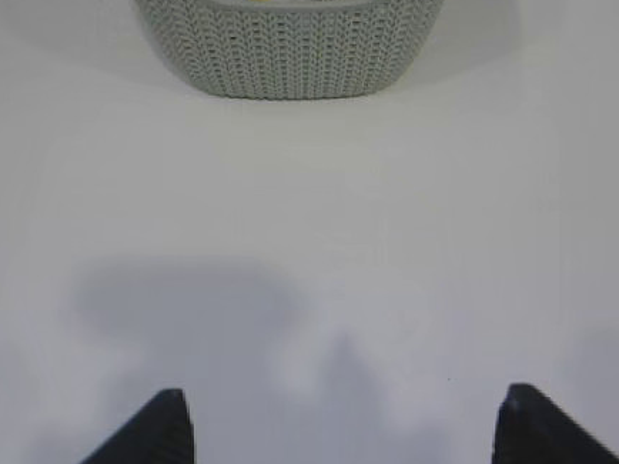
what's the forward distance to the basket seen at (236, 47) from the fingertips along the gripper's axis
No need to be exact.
Around 22 cm to go.
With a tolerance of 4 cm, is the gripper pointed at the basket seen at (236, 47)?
No
